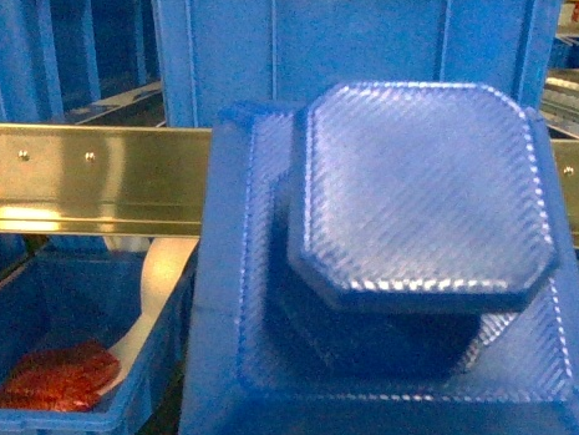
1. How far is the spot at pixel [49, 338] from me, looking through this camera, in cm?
From the viewpoint of this photo, the spot at pixel [49, 338] is 112.6 cm away.
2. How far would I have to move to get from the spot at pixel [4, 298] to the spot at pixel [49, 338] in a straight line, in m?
The distance separating the spot at pixel [4, 298] and the spot at pixel [49, 338] is roughly 0.178 m.
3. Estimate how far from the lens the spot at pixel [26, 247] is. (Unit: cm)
The camera is separated from the spot at pixel [26, 247] by 116.3 cm.
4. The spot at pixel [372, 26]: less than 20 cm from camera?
no
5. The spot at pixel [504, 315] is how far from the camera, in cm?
The spot at pixel [504, 315] sits 5.9 cm from the camera.
